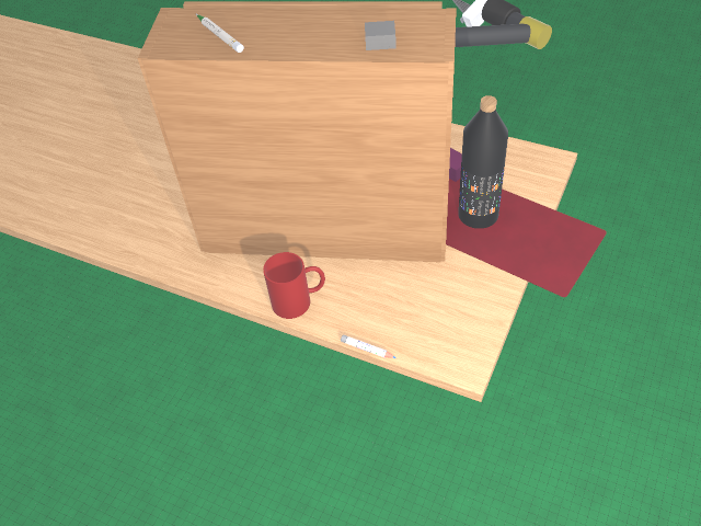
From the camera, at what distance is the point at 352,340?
148.6 cm

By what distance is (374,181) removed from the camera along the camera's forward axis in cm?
145.1

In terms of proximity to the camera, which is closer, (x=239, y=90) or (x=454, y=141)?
(x=239, y=90)

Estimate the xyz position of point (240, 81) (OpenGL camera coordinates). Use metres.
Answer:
(-0.186, 0.307, -1.303)

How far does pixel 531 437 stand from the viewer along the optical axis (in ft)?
7.00

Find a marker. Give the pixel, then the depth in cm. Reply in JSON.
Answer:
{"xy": [366, 346], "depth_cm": 147.5}

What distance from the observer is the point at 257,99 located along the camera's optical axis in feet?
4.36

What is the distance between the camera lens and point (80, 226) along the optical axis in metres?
1.75

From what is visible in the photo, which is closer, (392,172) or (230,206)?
(392,172)

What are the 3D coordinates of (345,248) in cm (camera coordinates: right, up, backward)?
(-1.0, 3.1, -161.0)

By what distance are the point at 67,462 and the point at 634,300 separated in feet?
5.78

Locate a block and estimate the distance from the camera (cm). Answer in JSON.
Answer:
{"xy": [380, 35], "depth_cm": 124.4}

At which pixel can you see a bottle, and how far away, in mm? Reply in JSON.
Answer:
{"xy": [482, 167], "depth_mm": 1527}

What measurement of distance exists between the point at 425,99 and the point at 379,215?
30.1 centimetres

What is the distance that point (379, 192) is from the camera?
147.2cm

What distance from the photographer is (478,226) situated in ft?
5.45

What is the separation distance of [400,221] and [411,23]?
0.39m

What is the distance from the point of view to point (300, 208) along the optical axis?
1.53m

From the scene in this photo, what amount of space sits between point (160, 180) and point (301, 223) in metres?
0.46

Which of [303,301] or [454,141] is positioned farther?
[454,141]
